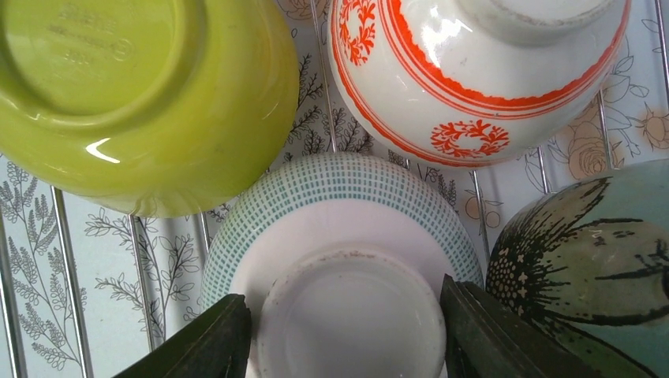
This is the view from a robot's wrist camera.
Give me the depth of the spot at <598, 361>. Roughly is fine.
8cm
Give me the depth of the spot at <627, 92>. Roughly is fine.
18cm
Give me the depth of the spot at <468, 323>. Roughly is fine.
8cm
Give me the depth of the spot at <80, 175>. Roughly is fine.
10cm
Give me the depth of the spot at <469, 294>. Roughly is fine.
8cm
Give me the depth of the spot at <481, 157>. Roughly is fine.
13cm
